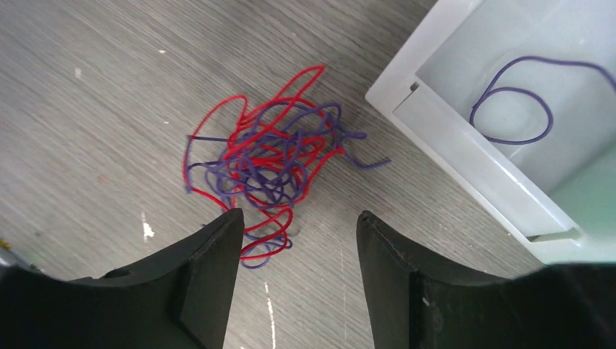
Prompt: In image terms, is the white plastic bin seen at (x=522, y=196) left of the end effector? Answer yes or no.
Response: no

